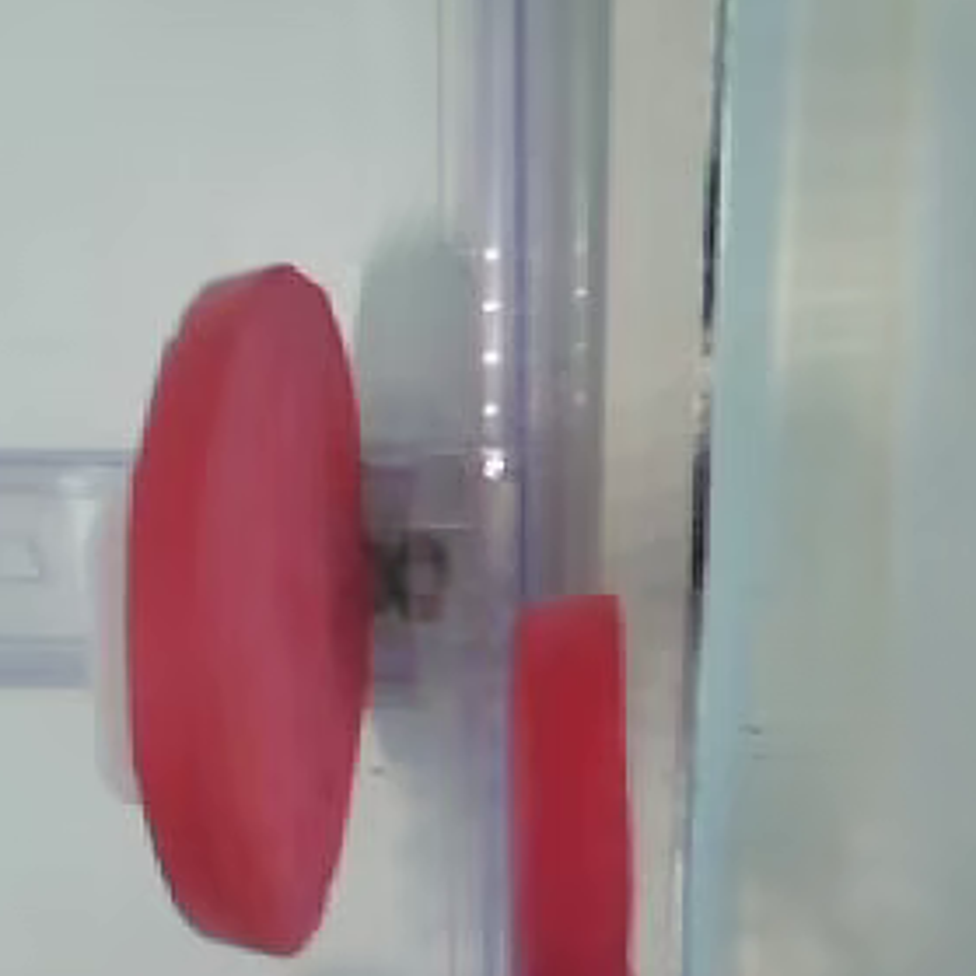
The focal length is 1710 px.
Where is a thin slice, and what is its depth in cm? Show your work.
Location: (250, 571)
Edge pixels: (248, 274), (248, 946)
Apparent size = 946 - 274 = 672 px
Actual size ≈ 7.2 cm
Depth = focal length × actual size / apparent size = 1710 × 7.2 / 672 = 18.3 cm
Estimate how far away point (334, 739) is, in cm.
21.4
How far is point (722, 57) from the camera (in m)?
0.220
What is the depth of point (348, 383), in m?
0.221
